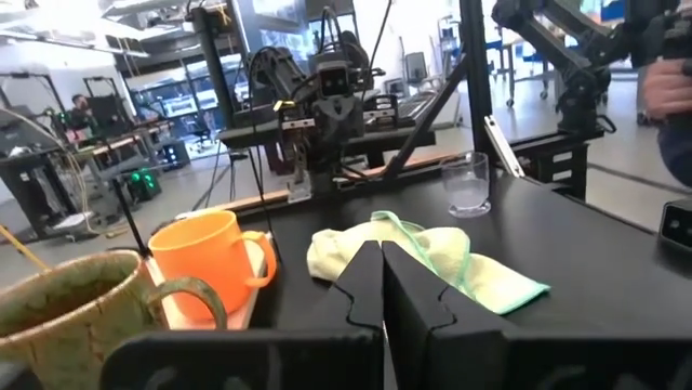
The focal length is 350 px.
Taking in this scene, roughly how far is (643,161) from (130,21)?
5.824 m

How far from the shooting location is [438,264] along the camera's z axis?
1.189 feet

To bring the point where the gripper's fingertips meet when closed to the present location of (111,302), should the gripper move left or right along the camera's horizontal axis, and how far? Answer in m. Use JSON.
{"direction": "left", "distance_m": 0.151}

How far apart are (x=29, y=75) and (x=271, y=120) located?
14.372 ft

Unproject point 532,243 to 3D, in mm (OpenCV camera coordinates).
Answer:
(234, 56, 443)

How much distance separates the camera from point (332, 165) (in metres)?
0.774

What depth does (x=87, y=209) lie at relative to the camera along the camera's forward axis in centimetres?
374.4

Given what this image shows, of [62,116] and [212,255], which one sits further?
[62,116]

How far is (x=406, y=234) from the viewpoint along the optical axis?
40.1 cm

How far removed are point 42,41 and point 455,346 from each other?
18.213ft

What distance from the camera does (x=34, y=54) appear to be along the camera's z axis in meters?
3.972

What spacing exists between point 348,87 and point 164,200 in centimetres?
393.8

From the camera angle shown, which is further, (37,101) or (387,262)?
(37,101)

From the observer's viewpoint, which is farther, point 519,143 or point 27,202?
point 27,202

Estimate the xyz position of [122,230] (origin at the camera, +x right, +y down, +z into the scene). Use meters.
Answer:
(-2.342, 0.325, 3.596)

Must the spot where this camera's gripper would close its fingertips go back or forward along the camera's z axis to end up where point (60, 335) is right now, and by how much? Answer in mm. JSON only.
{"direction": "forward", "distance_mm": 77}

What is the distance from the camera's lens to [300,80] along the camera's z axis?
0.692 metres

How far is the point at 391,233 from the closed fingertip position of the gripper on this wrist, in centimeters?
31.9

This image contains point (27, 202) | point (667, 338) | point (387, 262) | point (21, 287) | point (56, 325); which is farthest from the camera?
point (27, 202)

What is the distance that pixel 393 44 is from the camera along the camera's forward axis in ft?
13.277

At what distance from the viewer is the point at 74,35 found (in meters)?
4.295

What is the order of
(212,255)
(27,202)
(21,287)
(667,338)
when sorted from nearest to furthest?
(667,338), (21,287), (212,255), (27,202)

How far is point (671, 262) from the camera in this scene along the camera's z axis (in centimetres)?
35.6

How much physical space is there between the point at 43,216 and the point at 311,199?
167.18 inches

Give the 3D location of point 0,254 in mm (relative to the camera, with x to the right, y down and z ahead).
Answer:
(-3593, 569, 3580)

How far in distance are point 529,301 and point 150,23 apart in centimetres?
567.4

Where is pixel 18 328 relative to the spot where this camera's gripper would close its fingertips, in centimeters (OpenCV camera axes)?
(-23.2, 6.8, 12.4)
